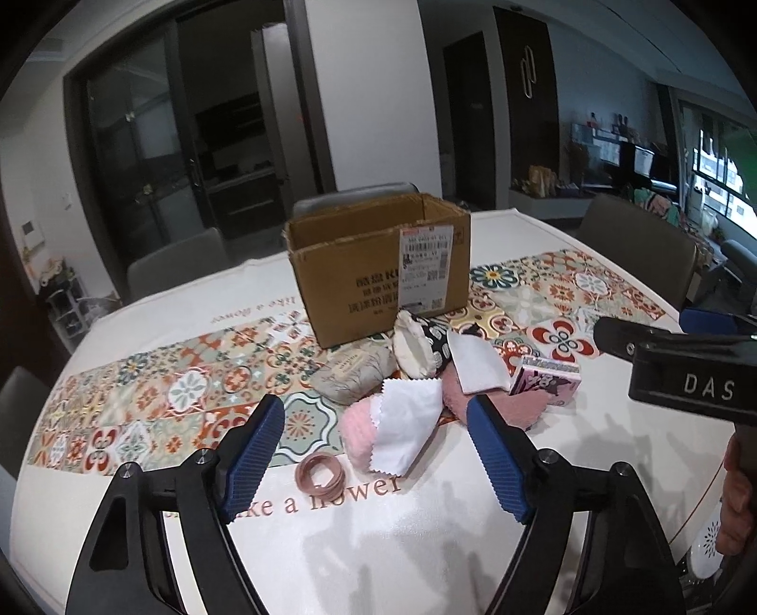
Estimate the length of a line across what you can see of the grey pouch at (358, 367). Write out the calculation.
Physical span ~ 9.7 cm
Edge pixels: (322, 395), (388, 345)
Apparent span = sqrt((388 - 322)**2 + (395 - 345)**2) = 83 px
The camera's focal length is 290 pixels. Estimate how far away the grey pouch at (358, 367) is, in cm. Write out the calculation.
Distance = focal length * physical span / apparent span = 290 * 9.7 / 83 = 33.9 cm
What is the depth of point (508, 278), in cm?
48.7
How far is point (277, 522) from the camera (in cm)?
21.7
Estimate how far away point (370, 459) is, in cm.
23.2
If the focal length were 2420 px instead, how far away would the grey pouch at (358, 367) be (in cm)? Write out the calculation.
Distance = focal length * physical span / apparent span = 2420 * 9.7 / 83 = 282.8 cm
